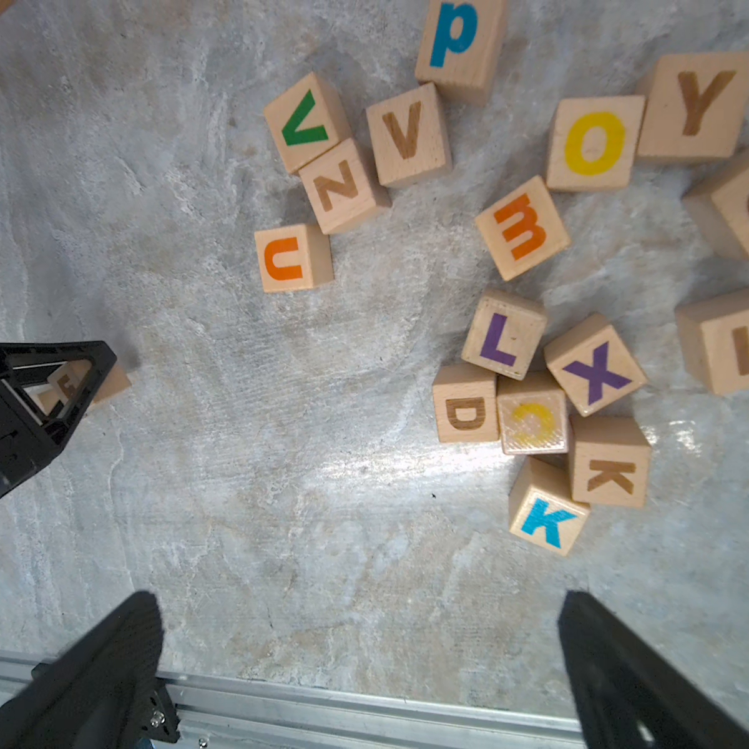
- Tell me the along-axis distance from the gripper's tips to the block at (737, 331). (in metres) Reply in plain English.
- I'd say 0.090 m.
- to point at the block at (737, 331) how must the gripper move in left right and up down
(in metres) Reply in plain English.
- Jog 0.142 m to the right and 0.029 m up.
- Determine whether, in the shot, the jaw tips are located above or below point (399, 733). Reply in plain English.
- In the shot, the jaw tips are above point (399, 733).
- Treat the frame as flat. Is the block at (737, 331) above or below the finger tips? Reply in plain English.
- The block at (737, 331) appears above the finger tips in the frame.
